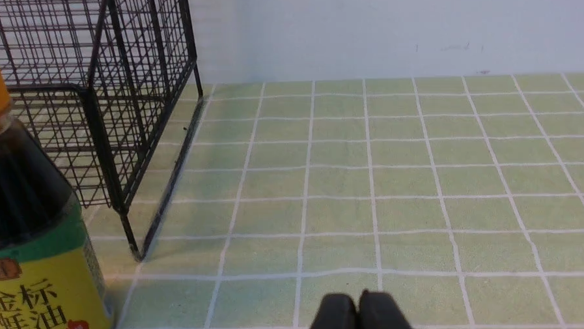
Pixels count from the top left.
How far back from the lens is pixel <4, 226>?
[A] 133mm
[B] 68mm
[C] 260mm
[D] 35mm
C
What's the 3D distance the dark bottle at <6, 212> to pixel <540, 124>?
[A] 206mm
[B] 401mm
B
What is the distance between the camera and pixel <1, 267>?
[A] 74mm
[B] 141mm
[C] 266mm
C
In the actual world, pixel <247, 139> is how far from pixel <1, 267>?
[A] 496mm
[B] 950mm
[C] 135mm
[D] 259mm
D
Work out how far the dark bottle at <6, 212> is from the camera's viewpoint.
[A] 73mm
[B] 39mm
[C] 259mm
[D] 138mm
C
